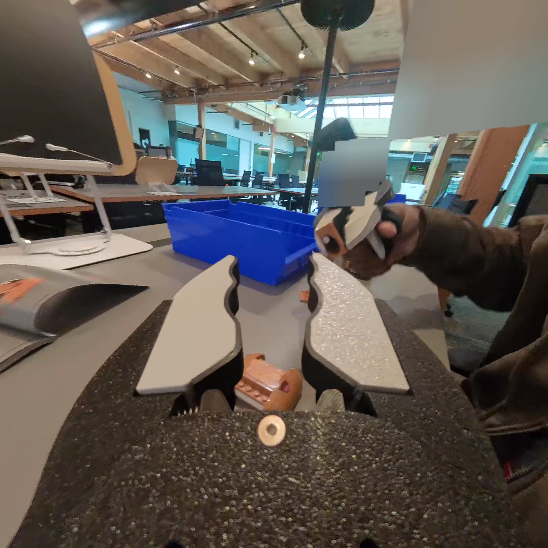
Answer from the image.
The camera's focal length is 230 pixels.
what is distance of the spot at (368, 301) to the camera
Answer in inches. 3.6 inches
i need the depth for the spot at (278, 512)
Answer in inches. 1.5 inches
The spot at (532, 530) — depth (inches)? 5.2 inches
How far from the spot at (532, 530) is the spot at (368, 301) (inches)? 7.1 inches
